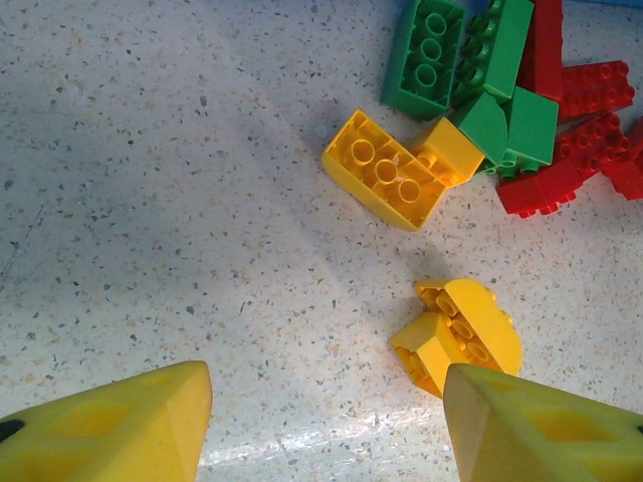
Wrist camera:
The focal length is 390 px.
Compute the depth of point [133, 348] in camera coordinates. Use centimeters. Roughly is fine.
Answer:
18 centimeters
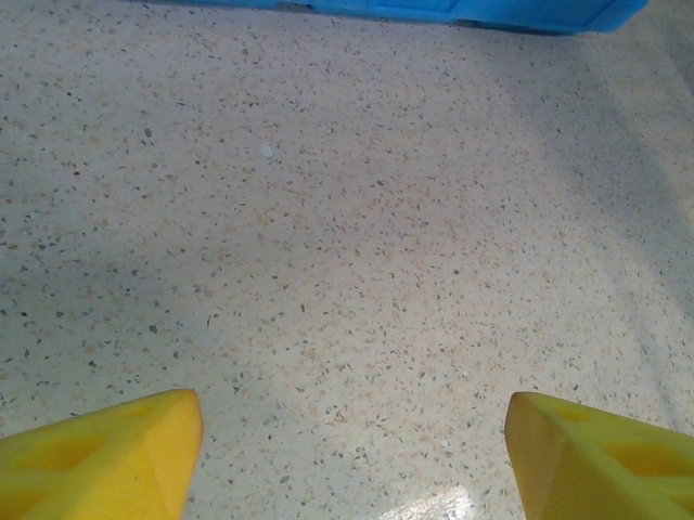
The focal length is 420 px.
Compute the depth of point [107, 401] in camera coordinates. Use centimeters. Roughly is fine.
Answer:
18 centimeters
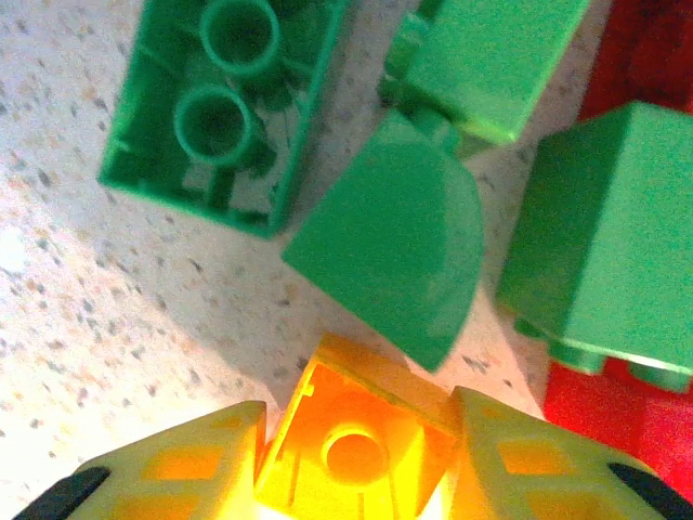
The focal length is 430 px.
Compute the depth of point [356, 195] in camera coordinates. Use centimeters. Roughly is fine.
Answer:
6 centimeters
